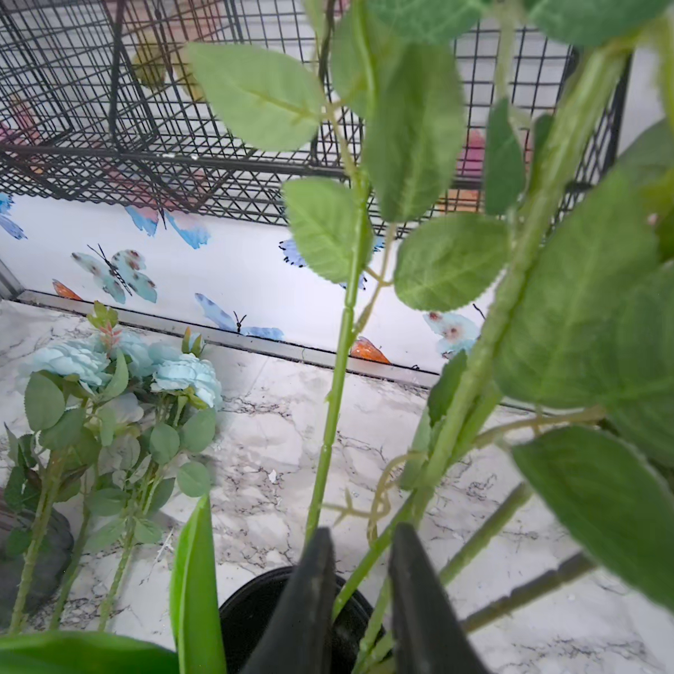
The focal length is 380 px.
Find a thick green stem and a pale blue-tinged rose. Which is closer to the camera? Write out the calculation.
Thick green stem: at (55, 467), depth ~ 34.1 cm
Pale blue-tinged rose: at (183, 373), depth ~ 41.6 cm
Depths: 34.1 < 41.6
Closer to the camera: thick green stem
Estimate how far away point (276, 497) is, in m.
0.388
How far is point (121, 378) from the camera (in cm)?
37.0
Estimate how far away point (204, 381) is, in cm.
42.5
